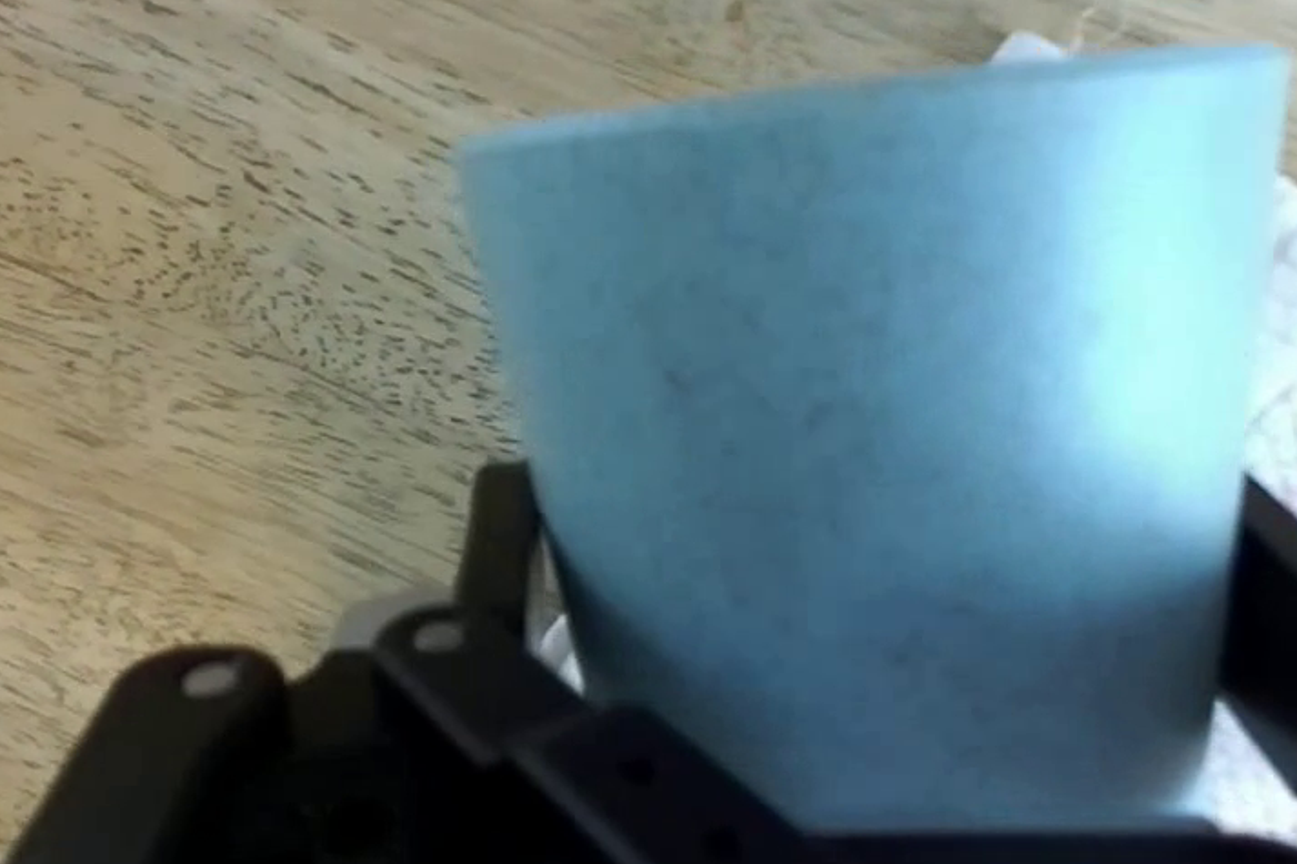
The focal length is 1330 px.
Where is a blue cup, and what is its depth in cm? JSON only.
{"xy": [874, 301], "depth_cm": 11.2}
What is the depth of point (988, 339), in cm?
11.3
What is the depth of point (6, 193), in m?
0.273
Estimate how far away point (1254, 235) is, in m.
0.121
